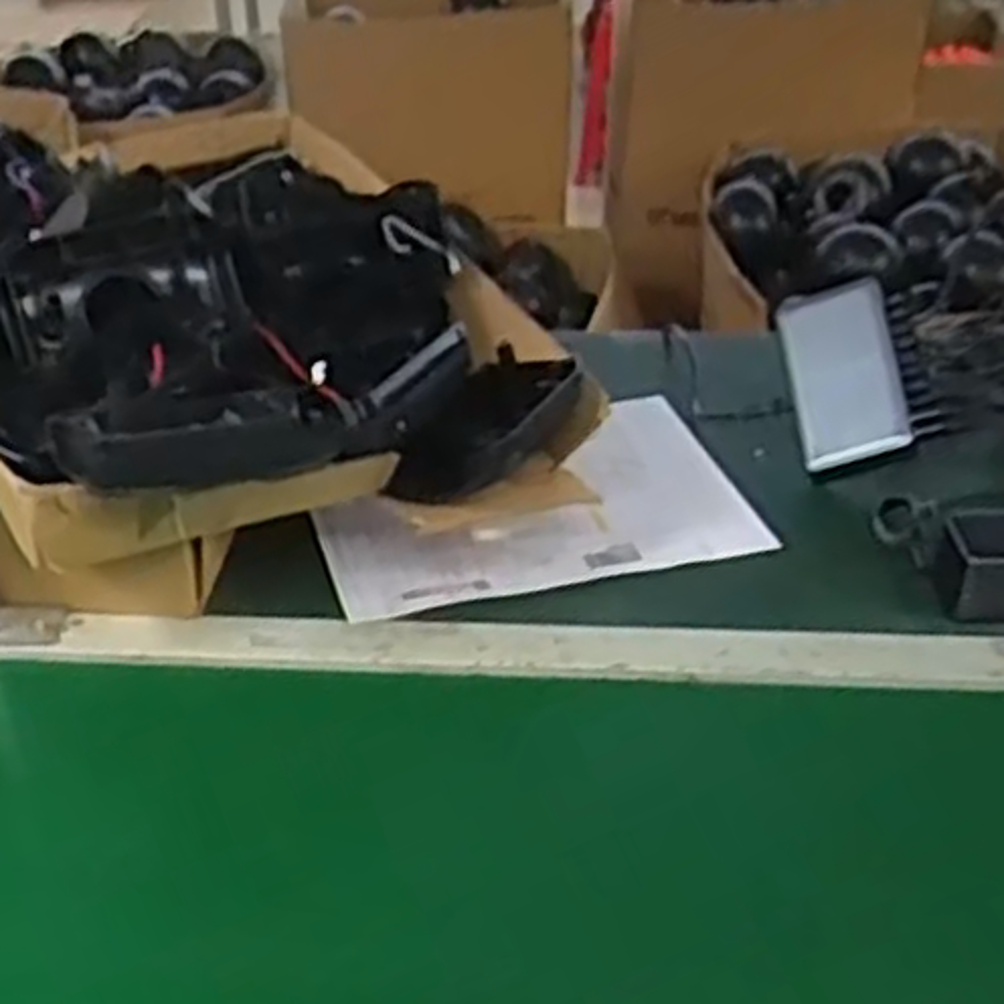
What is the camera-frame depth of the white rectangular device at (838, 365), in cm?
89.3
